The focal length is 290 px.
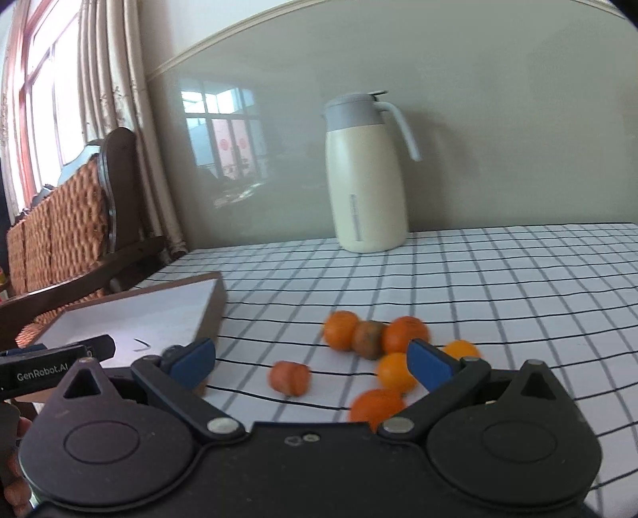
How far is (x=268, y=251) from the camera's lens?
0.628 metres

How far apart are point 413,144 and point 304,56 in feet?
1.083

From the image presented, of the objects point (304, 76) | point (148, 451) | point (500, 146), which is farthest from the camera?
point (304, 76)

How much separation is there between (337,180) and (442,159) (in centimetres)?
22.7

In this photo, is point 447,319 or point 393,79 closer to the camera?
point 447,319

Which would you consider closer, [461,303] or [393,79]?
[461,303]

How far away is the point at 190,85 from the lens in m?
0.626

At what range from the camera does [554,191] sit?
0.450m

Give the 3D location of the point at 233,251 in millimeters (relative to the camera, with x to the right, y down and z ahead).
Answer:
(-186, -46, 680)

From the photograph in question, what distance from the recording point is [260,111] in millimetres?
603

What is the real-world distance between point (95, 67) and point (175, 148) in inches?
18.34

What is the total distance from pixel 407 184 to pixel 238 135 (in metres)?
0.405

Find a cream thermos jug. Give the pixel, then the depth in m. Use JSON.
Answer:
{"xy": [367, 175], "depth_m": 0.458}

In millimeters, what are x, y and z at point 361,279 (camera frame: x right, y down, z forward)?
(70, 12, 422)

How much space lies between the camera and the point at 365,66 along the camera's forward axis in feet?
1.623

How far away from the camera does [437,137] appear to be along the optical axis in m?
0.507

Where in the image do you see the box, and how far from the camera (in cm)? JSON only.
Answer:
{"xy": [159, 311], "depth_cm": 42.5}

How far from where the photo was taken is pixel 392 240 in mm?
496

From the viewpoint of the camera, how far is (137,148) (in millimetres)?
683

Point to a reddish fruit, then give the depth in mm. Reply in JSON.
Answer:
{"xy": [289, 378], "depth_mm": 226}

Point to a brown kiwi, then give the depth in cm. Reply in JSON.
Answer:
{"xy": [368, 339], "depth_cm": 24.8}
